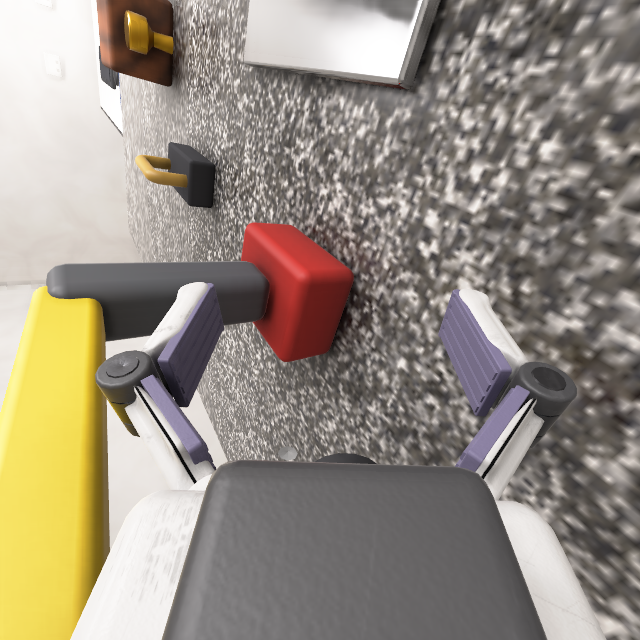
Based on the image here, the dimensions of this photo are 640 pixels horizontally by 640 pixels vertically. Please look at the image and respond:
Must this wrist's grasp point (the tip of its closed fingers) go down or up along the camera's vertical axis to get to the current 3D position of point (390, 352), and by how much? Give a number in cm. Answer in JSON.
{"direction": "down", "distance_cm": 2.7}

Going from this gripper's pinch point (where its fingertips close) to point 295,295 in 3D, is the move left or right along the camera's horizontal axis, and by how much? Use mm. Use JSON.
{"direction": "left", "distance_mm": 22}

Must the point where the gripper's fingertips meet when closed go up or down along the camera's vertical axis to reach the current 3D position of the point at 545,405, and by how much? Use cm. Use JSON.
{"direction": "down", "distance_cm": 2.8}

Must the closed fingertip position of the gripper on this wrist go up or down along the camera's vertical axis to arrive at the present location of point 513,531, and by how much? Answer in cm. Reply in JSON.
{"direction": "down", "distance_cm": 3.8}

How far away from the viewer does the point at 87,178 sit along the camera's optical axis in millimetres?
2848

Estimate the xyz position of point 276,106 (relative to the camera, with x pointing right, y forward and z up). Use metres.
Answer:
(-0.040, 0.292, 0.198)

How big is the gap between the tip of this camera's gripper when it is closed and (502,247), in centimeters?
8.9

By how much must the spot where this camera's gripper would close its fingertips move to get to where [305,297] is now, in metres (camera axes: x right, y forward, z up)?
(-0.015, 0.077, 0.010)

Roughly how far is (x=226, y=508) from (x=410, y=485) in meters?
0.019

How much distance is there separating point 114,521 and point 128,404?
215.9 cm

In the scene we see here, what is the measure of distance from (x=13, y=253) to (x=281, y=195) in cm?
378.3

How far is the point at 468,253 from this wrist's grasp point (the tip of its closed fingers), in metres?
0.084

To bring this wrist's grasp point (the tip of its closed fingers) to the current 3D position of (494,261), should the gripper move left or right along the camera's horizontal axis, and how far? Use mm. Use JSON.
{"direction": "right", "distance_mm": 81}

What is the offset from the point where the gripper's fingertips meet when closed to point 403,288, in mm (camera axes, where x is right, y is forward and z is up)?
(48, 65, 15)

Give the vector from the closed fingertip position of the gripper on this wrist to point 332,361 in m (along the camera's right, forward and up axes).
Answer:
(0.006, 0.135, -0.041)

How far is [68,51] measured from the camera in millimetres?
2368

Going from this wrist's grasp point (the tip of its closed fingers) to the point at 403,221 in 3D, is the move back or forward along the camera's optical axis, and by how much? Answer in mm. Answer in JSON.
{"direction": "forward", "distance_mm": 59}

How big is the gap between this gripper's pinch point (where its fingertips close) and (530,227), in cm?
9.6

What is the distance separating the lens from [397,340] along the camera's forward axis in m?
0.211

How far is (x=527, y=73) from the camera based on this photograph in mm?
135
